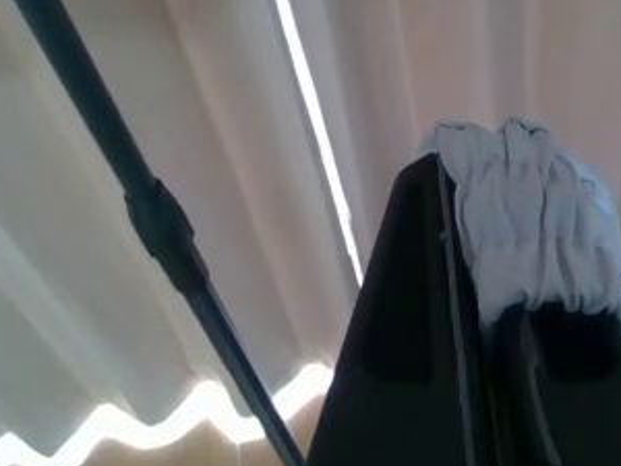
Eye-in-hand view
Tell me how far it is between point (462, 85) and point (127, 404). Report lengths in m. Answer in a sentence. That's roughly 0.805 metres.
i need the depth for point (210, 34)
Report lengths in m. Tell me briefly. 0.757 metres or so.
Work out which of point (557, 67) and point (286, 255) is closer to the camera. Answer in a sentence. Point (557, 67) is closer to the camera.
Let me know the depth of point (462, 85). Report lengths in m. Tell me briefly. Looks like 0.810 metres.
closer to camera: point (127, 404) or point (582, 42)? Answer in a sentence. The closer one is point (582, 42).
